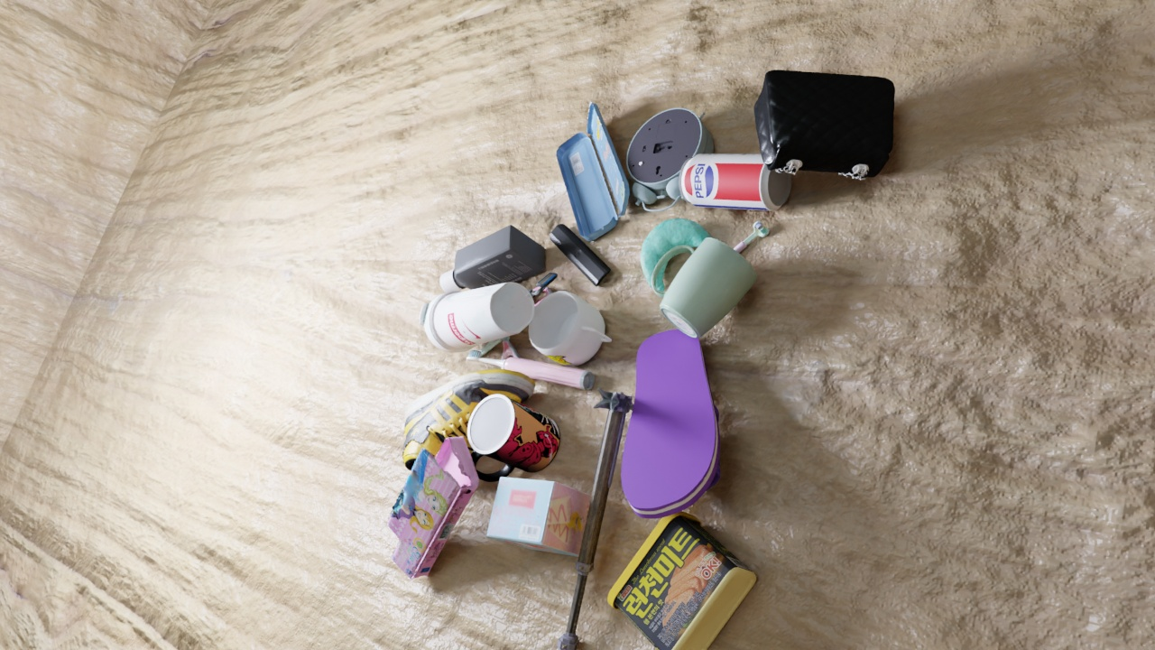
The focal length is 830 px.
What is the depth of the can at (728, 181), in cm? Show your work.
Edges: (679, 181), (791, 181)
Real span across the view ≈ 14.5 cm
Span in pixels = 791 − 679 = 112 px
Depth = focal length × real span ÷ span in pixels = 830 × 14.5 ÷ 112 = 107.5 cm
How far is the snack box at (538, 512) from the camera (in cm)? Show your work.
Edges: (492, 504), (584, 524)
Real span across the view ≈ 11.8 cm
Span in pixels = √((584 − 492)² + (524 − 504)²) = 94 px
Depth = focal length × real span ÷ span in pixels = 830 × 11.8 ÷ 94 = 104.2 cm
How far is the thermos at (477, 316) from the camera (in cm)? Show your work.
Edges: (423, 329), (534, 303)
Real span across the view ≈ 16.6 cm
Span in pixels = √((534 − 423)² + (329 − 303)²) = 114 px
Depth = focal length × real span ÷ span in pixels = 830 × 16.6 ÷ 114 = 120.9 cm
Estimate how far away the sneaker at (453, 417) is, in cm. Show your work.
Edges: (403, 457), (534, 381)
Real span across the view ≈ 21.7 cm
Span in pixels = √((534 − 403)² + (457 − 381)²) = 151 px
Depth = focal length × real span ÷ span in pixels = 830 × 21.7 ÷ 151 = 119.3 cm
